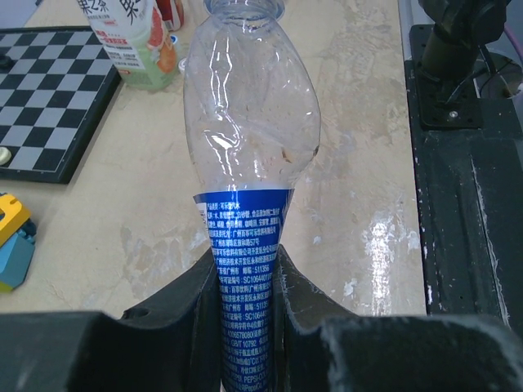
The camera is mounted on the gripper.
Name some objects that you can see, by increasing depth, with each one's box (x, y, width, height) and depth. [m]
1. yellow and blue toy: [0, 194, 36, 98]; 0.356 m
2. white game piece: [0, 147, 11, 19]; 0.416 m
3. black and white checkerboard: [0, 27, 120, 156]; 0.486 m

